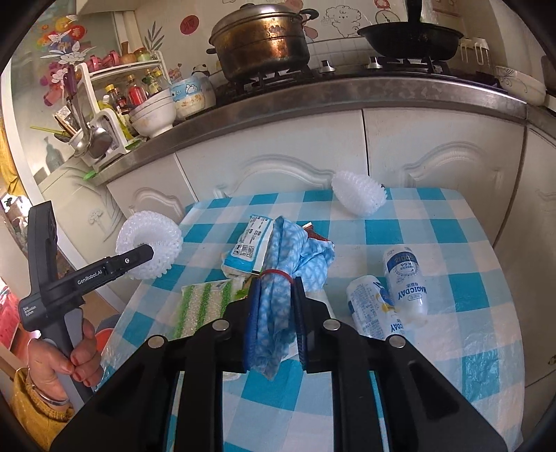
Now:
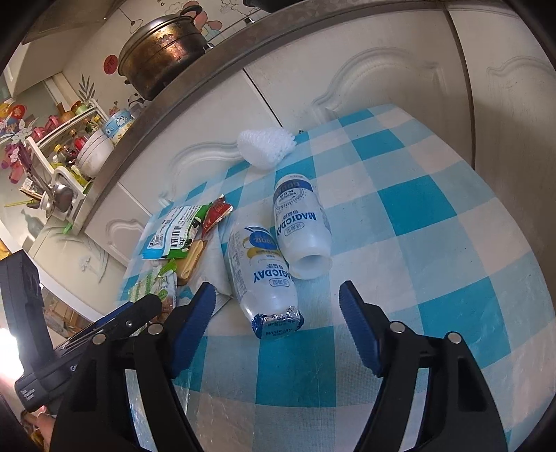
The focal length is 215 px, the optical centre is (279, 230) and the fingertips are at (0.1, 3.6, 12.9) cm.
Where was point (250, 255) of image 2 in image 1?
[385, 310]
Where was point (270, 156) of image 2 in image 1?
[369, 208]
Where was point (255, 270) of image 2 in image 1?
[391, 323]
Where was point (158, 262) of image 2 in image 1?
[241, 273]
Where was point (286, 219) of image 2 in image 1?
[409, 288]
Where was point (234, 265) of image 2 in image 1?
[368, 313]
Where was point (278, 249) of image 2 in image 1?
[394, 305]
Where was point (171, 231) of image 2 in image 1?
[263, 246]
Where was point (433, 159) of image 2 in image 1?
[484, 261]
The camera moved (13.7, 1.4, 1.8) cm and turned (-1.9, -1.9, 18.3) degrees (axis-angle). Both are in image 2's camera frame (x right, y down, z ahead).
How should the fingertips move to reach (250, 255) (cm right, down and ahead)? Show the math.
Same point in image 1: (385, 310)
Lens distortion: too large to triangulate
Estimated depth ~ 14.8 cm
Right of the camera = (x - centre x) * depth / focal length = (250 - 279) * 14.8 / 215 = -2.0 cm
Down from the camera = (y - centre y) * depth / focal length = (255 - 230) * 14.8 / 215 = 1.7 cm
From the fingertips = (right, down, depth) - fingertips = (-2.0, 1.7, 14.8) - (0.1, 3.6, 12.9) = (-2.1, -1.9, 1.9) cm
If I closed now, would that point be between the fingertips? no
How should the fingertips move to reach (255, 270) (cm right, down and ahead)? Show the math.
Same point in image 1: (391, 323)
Lens distortion: too large to triangulate
Estimated depth ~ 13.7 cm
Right of the camera = (x - centre x) * depth / focal length = (255 - 279) * 13.7 / 215 = -1.5 cm
Down from the camera = (y - centre y) * depth / focal length = (270 - 230) * 13.7 / 215 = 2.5 cm
From the fingertips = (right, down, depth) - fingertips = (-1.5, 2.5, 13.7) - (0.1, 3.6, 12.9) = (-1.6, -1.1, 0.8) cm
If I closed now, would that point be between the fingertips? maybe
